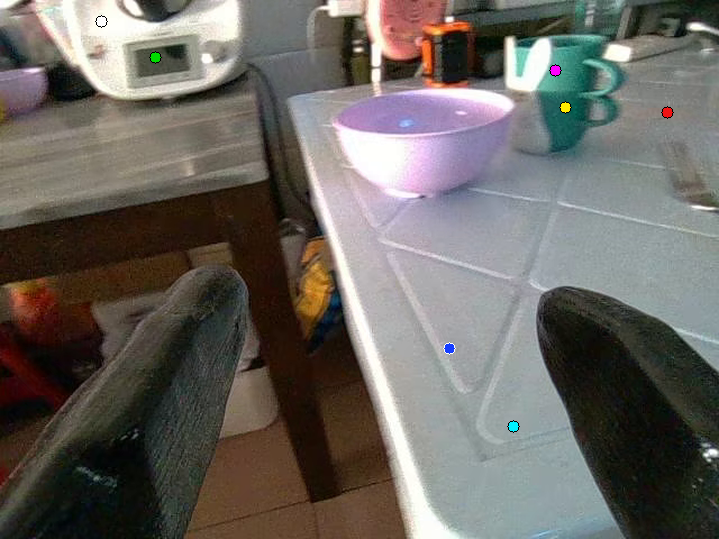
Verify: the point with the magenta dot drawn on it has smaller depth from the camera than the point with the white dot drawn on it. Yes.
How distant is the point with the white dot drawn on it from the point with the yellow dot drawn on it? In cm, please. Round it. Approx. 79cm.
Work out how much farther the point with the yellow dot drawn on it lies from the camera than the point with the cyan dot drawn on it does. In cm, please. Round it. Approx. 21cm.
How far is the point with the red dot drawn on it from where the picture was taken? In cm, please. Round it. Approx. 49cm.
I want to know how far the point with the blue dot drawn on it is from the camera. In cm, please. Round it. Approx. 22cm.
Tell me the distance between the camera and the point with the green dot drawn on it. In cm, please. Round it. Approx. 78cm.
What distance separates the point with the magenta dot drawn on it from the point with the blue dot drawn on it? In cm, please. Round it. Approx. 28cm.
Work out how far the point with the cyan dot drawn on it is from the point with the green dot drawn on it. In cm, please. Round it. Approx. 84cm.
